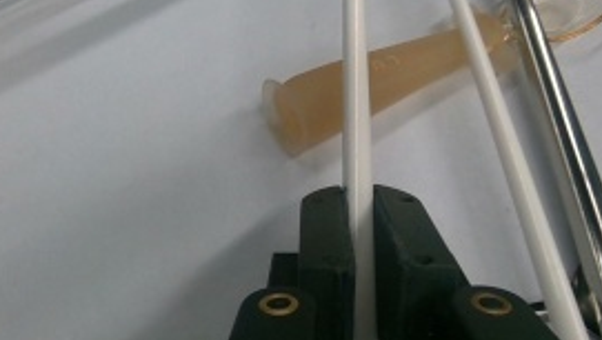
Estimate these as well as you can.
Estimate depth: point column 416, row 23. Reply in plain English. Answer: From the lens, point column 416, row 23 is about 166 millimetres away.
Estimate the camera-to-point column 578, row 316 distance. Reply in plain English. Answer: Looking through the camera, point column 578, row 316 is about 117 millimetres away.
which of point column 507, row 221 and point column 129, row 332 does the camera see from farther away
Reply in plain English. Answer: Of point column 507, row 221 and point column 129, row 332, the one sitting further away is point column 507, row 221.
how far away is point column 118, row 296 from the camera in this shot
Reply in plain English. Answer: From the viewpoint of this photo, point column 118, row 296 is 113 millimetres away.
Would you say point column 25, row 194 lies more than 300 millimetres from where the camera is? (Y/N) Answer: N
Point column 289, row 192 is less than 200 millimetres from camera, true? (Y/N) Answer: Y
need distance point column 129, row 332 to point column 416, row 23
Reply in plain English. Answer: A string stretched from point column 129, row 332 to point column 416, row 23 would measure 130 millimetres.
